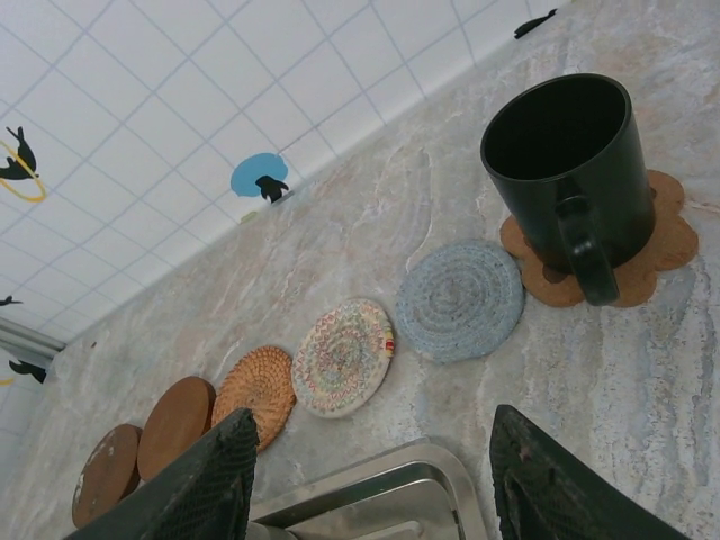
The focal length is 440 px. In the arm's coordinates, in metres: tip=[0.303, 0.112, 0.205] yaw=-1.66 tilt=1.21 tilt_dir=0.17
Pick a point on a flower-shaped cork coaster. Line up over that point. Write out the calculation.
Flower-shaped cork coaster: pixel (664, 253)
Going straight down, the gripper lands: below the image
Error right in the image ≈ 0.085 m
Error up in the image ≈ 0.144 m
Image right, in the arm's axes = (cos(yaw), sin(yaw)) = (cos(-1.66), sin(-1.66)) = (-0.089, -0.996)
Image up, in the arm's axes = (-sin(yaw), cos(yaw)) = (0.996, -0.089)
Move = error right · image right + error up · image up = 0.085 · (-0.089, -0.996) + 0.144 · (0.996, -0.089) = (0.136, -0.097) m
Target = tip + move = (0.303, 0.112) + (0.136, -0.097) = (0.439, 0.015) m
Length of the move = √(0.136² + (-0.097)²) = 0.167 m
Lined up before the move (within 0.02 m)? 0.167 ≥ 0.02, so no
